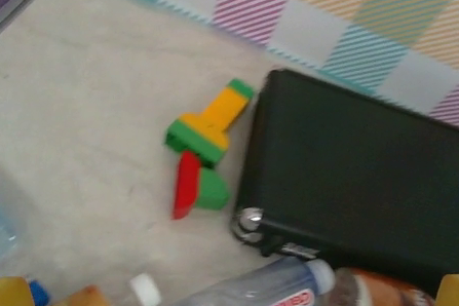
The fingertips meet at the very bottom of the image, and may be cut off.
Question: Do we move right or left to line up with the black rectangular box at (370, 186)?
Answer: Right.

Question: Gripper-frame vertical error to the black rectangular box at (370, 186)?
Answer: 14.3 cm down.

